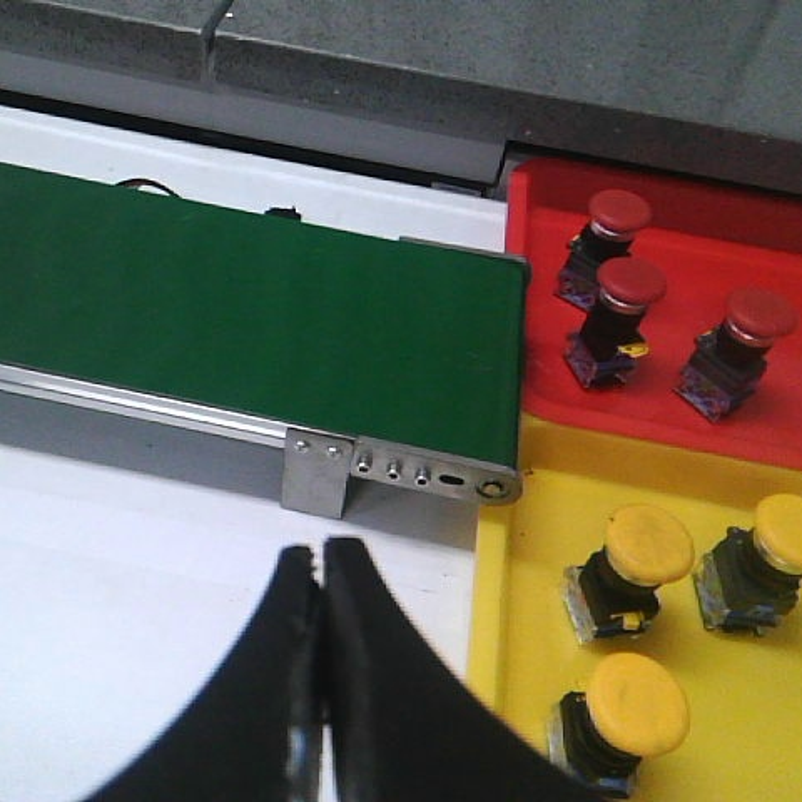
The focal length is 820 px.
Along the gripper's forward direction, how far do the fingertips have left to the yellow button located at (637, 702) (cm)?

approximately 15.0 centimeters

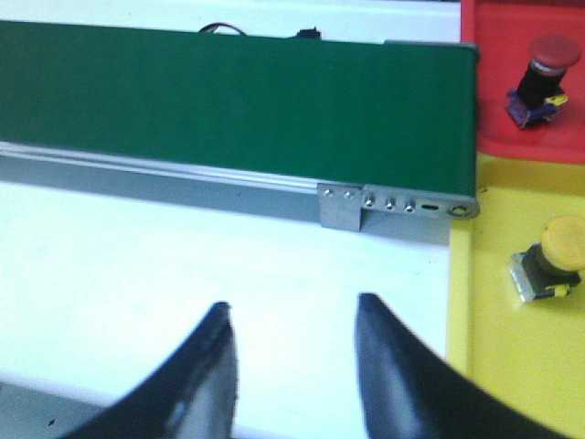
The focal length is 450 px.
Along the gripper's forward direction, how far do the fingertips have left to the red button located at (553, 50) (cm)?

approximately 28.3 centimeters

